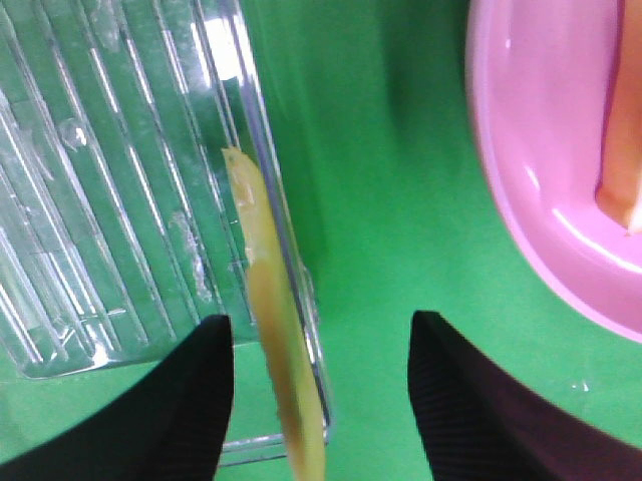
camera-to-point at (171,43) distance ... 5.9 inches
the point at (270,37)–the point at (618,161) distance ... 4.4 inches
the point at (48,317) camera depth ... 7.4 inches
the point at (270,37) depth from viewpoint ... 5.9 inches
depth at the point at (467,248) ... 7.2 inches
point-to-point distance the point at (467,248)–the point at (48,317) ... 6.3 inches
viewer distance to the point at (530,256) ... 5.7 inches
